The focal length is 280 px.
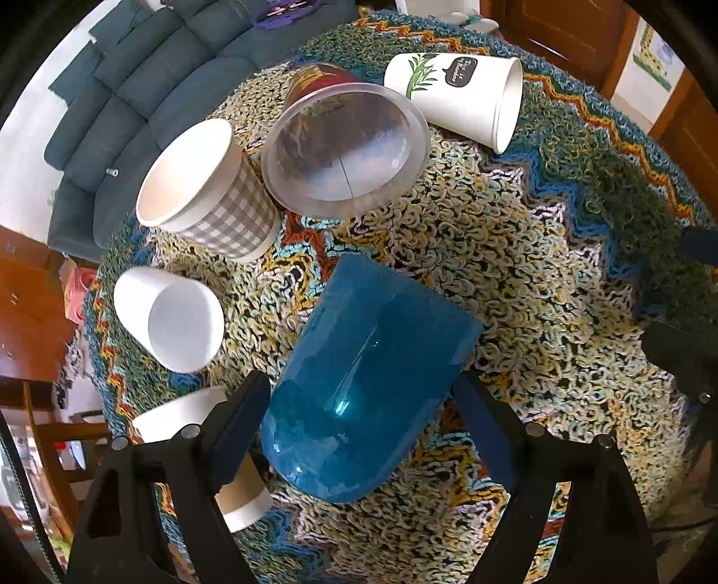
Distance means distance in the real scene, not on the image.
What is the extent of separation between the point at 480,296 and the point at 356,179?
0.108 metres

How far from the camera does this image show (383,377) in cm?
9.3

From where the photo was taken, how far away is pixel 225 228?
0.447ft

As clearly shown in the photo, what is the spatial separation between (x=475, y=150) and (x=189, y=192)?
17.9 cm

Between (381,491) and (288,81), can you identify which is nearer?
(381,491)

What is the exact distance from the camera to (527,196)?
0.146 m

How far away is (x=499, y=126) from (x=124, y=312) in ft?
0.970

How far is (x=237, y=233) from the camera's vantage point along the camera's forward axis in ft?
0.480

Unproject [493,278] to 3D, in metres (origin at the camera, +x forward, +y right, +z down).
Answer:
(0.141, 0.074, -0.012)

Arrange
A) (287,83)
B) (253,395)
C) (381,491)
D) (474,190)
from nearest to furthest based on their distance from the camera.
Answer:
(253,395) < (381,491) < (474,190) < (287,83)

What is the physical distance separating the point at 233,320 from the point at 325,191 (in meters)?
0.107

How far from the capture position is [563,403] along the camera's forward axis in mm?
117

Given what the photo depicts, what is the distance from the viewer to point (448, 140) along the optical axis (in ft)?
0.547

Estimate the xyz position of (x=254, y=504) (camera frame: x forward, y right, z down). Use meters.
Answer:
(0.117, -0.060, 0.116)

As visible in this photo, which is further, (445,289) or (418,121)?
(445,289)

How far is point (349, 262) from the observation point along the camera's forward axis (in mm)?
108

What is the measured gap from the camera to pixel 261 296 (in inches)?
6.88

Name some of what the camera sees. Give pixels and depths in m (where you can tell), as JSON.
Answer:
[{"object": "tabletop", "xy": [538, 269], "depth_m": 0.135}, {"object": "blue cup", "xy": [368, 385], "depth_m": 0.093}, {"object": "plain white cup", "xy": [175, 318], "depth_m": 0.139}, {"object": "grey checked cup", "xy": [210, 193], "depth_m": 0.111}, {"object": "brown-sleeved paper cup", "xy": [233, 485]}]
